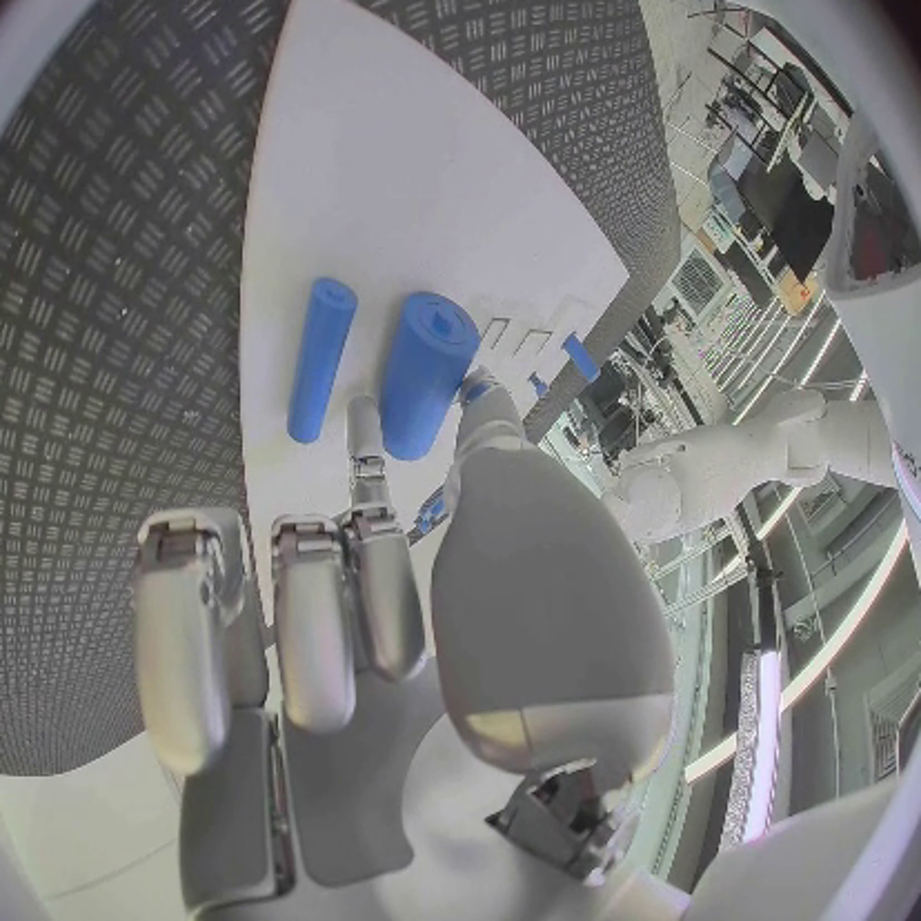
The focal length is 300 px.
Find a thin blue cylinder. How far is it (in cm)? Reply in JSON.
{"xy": [321, 357], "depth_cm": 8.6}
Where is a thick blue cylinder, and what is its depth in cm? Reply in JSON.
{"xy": [426, 370], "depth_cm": 11.2}
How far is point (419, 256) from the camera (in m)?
0.103
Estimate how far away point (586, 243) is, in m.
0.172
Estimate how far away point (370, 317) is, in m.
0.110
